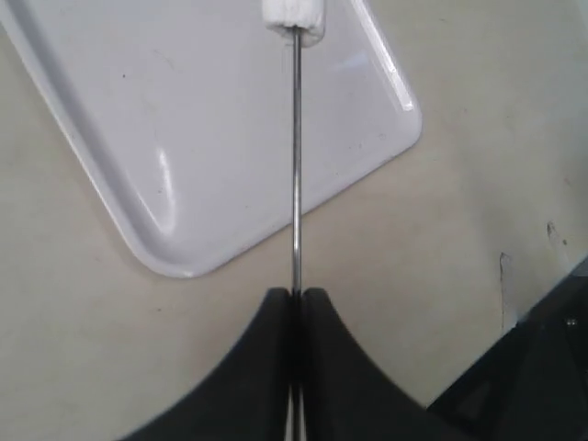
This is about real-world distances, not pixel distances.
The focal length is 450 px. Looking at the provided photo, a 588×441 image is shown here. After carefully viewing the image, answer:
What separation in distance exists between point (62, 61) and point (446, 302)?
0.314 m

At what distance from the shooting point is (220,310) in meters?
0.250

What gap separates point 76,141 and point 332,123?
7.05 inches

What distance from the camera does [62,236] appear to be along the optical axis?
0.213 m

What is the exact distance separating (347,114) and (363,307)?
0.146 metres

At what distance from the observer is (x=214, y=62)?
11.22 inches

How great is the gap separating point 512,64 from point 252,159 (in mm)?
406

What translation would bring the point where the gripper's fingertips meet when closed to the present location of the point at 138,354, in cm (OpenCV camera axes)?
(-7.6, 4.3, 10.1)

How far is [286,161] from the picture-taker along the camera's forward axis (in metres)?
0.300

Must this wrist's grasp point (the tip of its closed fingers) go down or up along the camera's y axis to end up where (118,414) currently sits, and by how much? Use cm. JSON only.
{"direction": "down", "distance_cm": 6.6}

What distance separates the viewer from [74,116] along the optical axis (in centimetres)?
23.1

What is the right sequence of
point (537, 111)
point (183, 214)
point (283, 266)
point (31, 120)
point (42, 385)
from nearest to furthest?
1. point (42, 385)
2. point (31, 120)
3. point (183, 214)
4. point (283, 266)
5. point (537, 111)

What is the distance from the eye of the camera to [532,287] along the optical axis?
1.453 feet

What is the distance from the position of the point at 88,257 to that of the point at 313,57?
218 mm

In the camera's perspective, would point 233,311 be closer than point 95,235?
No

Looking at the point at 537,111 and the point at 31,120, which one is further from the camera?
the point at 537,111

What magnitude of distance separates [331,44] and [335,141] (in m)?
0.083

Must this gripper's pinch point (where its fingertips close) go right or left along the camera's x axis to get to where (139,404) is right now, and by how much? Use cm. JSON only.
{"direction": "left", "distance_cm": 7.4}

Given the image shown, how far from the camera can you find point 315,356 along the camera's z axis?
83mm

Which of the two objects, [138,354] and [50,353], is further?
[138,354]

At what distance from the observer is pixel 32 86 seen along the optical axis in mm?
222

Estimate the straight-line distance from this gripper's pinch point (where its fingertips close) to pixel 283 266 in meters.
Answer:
0.162

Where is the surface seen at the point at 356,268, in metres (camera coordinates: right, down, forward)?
(0.044, 0.048, 0.316)

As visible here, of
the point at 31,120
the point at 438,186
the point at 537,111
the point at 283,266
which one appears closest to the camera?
the point at 31,120

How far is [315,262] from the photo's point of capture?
29.7cm

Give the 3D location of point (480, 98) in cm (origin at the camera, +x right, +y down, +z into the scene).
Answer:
(19.8, -10.7, 47.8)

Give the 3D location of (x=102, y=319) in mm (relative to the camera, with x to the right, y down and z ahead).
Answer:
(-90, 56, 215)
